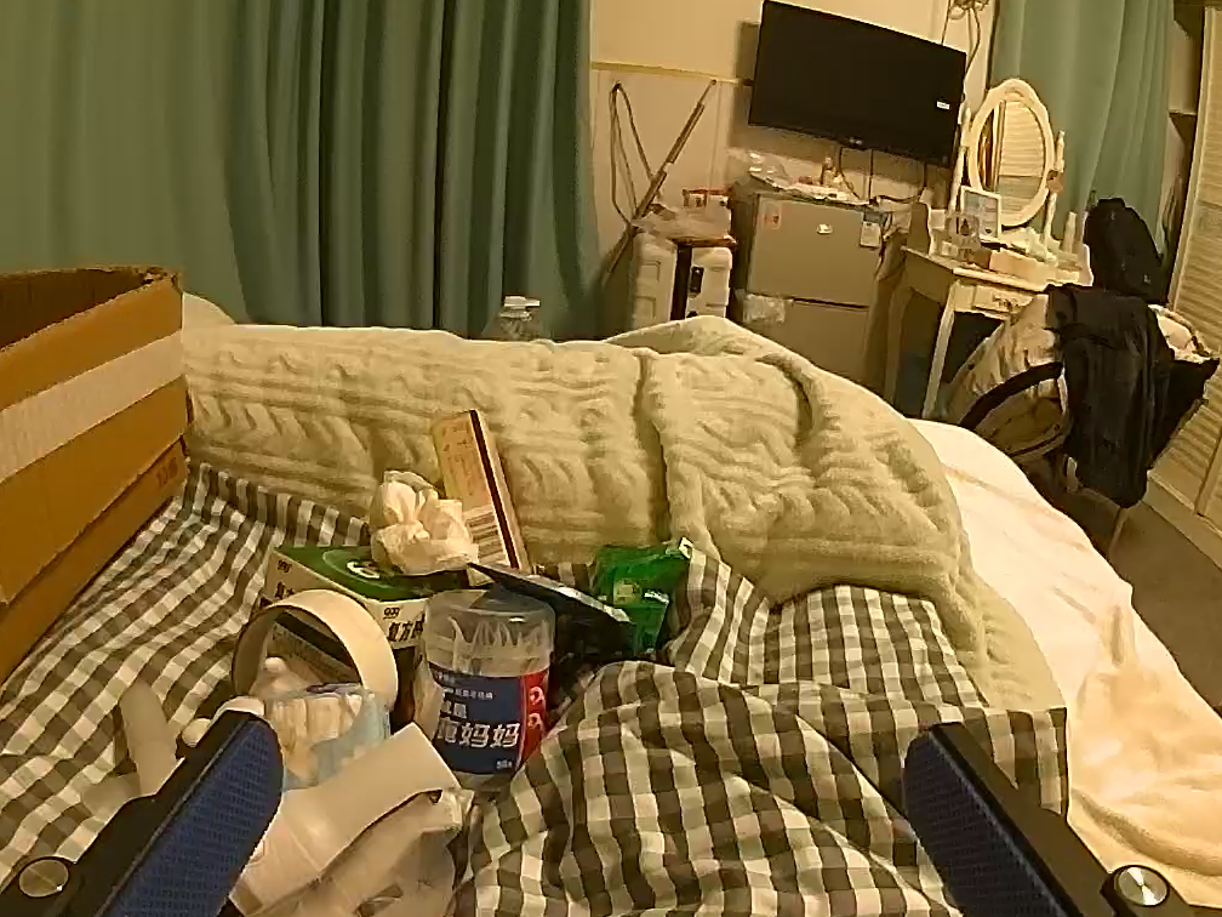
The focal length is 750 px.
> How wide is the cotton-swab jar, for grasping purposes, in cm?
About 6.0 centimetres.
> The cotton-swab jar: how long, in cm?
About 9.4 centimetres.
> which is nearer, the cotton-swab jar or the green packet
The cotton-swab jar.
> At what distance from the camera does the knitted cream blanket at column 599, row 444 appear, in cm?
About 49.9 centimetres.
